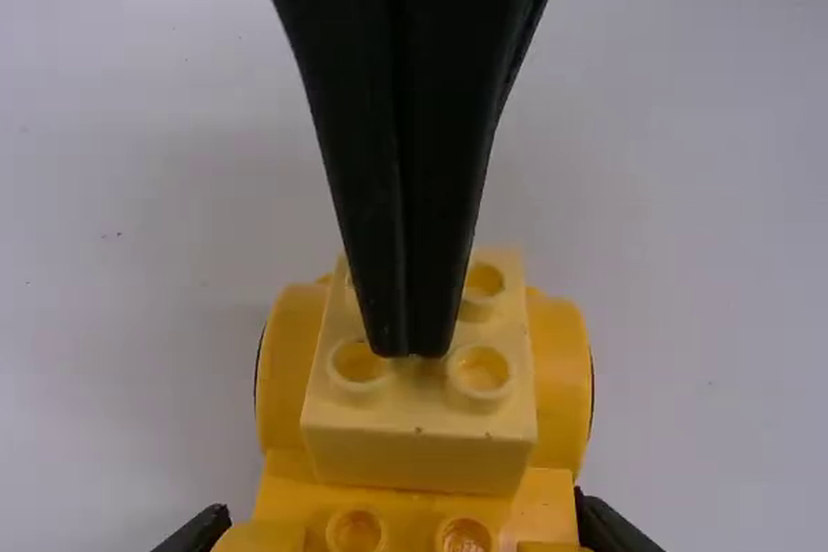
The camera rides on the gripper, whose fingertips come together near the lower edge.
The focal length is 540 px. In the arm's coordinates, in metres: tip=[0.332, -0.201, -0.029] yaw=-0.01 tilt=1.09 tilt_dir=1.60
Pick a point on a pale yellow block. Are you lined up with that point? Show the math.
Pale yellow block: pixel (418, 456)
Spot straight below the gripper: (402, 530)
Offset right in the image ≈ 0.004 m
Offset up in the image ≈ 0.001 m
Image right, in the arm's axes = (cos(yaw), sin(yaw)) = (cos(-0.01), sin(-0.01)) = (1.000, -0.010)
Image up, in the arm's axes = (-sin(yaw), cos(yaw)) = (0.010, 1.000)
Move = offset right · image right + offset up · image up = 0.004 · (1.000, -0.010) + 0.001 · (0.010, 1.000) = (0.004, 0.001) m
New position = tip + move = (0.332, -0.201) + (0.004, 0.001) = (0.336, -0.200) m
Length of the move = √(0.004² + 0.001²) = 0.004 m
Lined up (within 0.02 m)? 0.004 < 0.02, so yes
